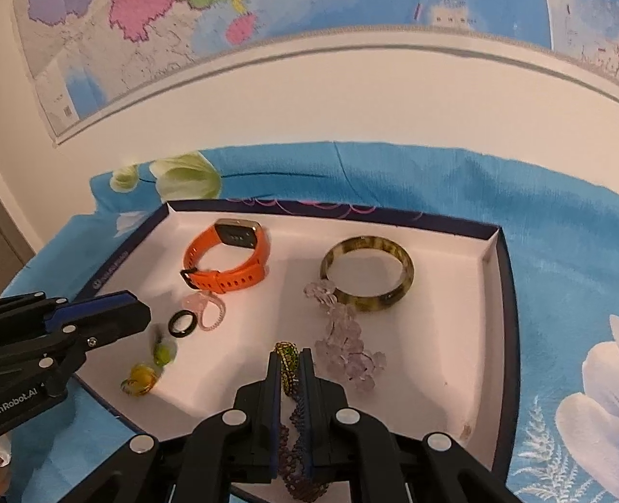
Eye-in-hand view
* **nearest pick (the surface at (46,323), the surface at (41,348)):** The surface at (41,348).
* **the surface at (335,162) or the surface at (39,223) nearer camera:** The surface at (335,162).
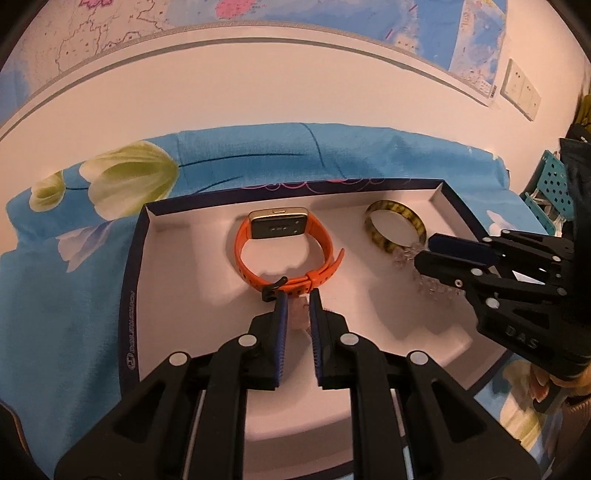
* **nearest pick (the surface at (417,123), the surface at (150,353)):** The surface at (150,353).
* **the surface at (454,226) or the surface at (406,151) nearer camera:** The surface at (454,226).
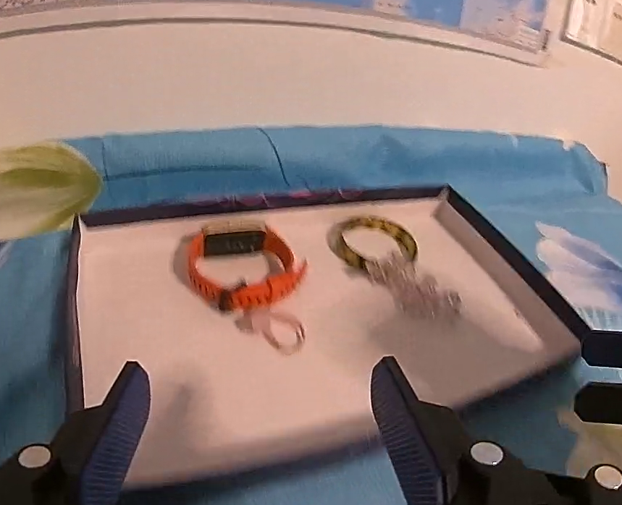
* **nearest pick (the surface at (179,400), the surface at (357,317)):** The surface at (179,400).
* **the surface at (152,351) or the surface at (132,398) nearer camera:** The surface at (132,398).
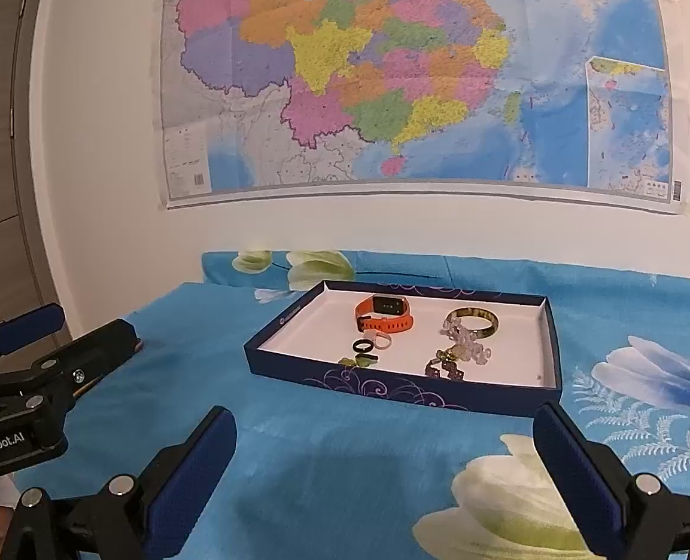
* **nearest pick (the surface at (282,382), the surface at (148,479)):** The surface at (148,479).
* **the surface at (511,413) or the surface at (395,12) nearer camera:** The surface at (511,413).
